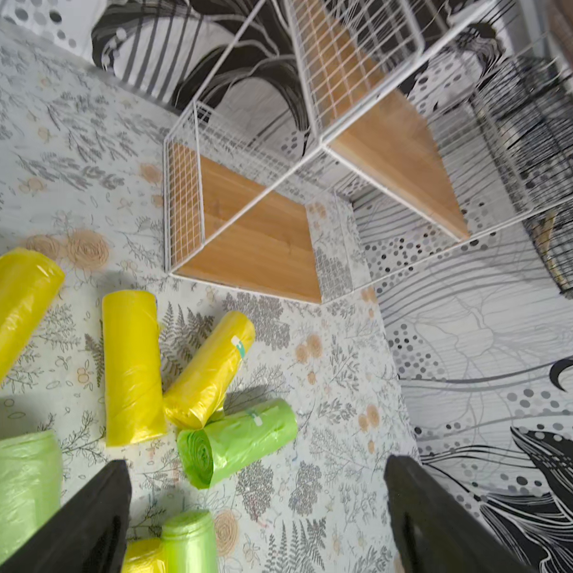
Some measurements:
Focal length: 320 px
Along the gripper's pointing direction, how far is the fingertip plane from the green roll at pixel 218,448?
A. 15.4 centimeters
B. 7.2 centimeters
A
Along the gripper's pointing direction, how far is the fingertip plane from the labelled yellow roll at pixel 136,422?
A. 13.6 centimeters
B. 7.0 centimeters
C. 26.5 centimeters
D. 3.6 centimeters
A
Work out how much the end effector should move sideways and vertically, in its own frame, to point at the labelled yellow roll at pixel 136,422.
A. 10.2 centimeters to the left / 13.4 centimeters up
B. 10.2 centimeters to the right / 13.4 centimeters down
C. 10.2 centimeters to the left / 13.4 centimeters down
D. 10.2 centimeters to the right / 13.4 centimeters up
C
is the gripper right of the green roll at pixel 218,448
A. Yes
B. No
A
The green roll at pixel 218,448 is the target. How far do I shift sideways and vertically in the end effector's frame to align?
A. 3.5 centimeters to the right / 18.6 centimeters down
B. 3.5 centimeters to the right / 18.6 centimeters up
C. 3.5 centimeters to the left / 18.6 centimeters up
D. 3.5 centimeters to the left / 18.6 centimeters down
D
